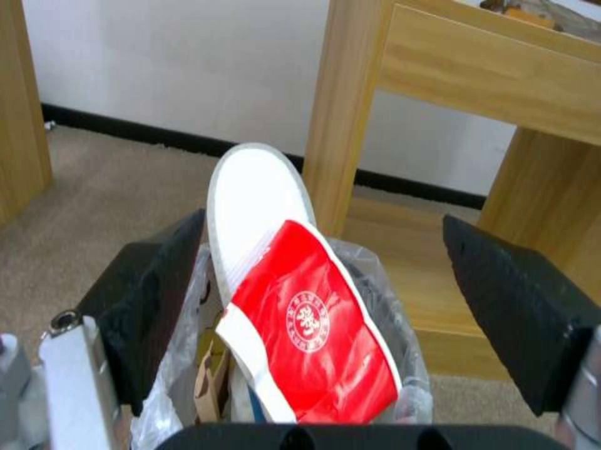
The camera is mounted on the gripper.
Operator: does the spot at pixel (464,149) sit further than 2000 millimetres away from the lens
(yes/no)
Robot: no
Operator: From the camera's point of view, is the spot at pixel (20,307) or the insole at (250,194) farther away?
Robot: spot at pixel (20,307)
Operator: I want to know how far the spot at pixel (408,242) is from the camera. In millimeters, please. Just the number.
Robot: 745
Operator: whether the spot at pixel (170,210) is farther from the viewer than the spot at pixel (51,115)
(yes/no)
Robot: no
Operator: How far away from the viewer does the spot at pixel (139,163) sit? In millimeters, please. Just the number.
Robot: 953
Operator: What's the distance to the spot at pixel (547,207) from the camera position? In millimeters, please. Just the number.
Robot: 717
Operator: Please give distance of the spot at pixel (170,210) from the insole at (250,194). In millimeters, please. Just the number.
Robot: 585
